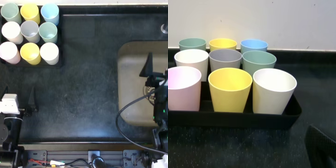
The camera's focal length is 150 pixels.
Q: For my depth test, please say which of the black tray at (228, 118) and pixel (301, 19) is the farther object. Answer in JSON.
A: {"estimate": "pixel (301, 19)"}
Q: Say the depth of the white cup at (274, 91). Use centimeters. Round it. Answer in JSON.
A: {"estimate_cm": 24}
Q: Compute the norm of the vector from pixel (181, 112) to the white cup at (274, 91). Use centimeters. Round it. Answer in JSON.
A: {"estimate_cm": 16}
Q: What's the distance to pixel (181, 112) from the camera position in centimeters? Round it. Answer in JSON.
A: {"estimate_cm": 24}
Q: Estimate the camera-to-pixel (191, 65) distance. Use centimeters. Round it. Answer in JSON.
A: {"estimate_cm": 30}
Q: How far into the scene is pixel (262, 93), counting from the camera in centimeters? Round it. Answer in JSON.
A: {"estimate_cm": 25}
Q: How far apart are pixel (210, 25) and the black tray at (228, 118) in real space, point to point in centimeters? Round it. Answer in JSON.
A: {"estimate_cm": 30}
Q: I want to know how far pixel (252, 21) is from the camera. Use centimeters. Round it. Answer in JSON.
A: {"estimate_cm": 45}
